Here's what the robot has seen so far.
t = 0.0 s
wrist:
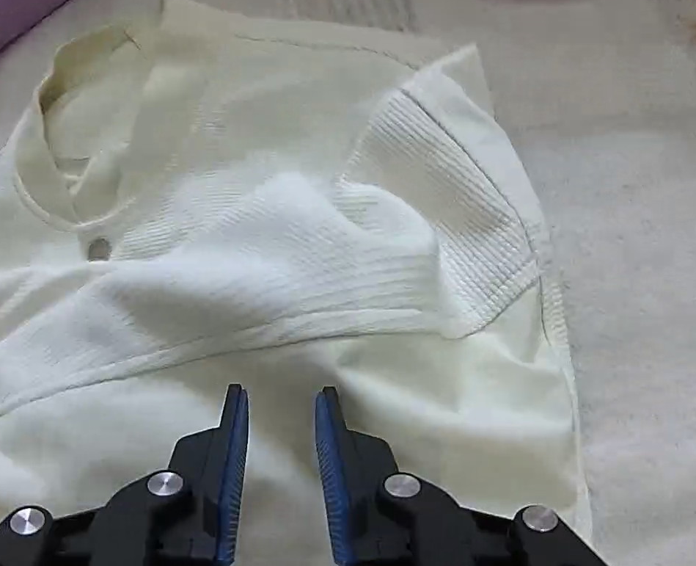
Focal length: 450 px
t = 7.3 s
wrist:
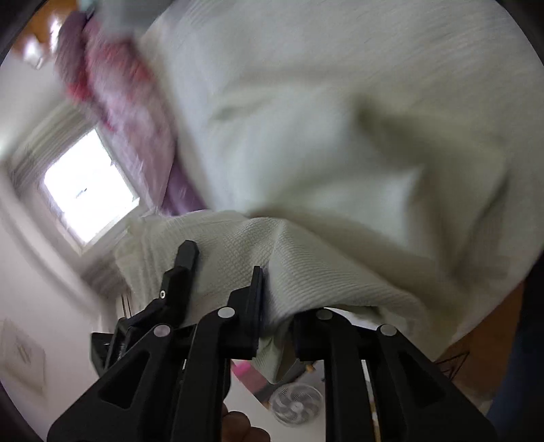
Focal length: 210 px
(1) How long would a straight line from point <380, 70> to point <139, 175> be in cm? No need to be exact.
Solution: 86
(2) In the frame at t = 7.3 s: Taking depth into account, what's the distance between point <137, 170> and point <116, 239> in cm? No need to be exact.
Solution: 288
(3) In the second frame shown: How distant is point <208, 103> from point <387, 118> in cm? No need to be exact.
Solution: 23
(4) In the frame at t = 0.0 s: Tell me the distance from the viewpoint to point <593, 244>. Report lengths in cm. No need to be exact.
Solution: 20
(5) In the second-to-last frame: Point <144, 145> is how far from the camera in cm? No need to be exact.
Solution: 27
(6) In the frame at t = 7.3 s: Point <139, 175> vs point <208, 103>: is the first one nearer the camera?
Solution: no
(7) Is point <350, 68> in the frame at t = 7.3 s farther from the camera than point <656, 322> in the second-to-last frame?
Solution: no
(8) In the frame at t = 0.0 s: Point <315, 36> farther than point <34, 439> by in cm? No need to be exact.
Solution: 10
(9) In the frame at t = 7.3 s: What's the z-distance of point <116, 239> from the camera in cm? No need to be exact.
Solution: 271
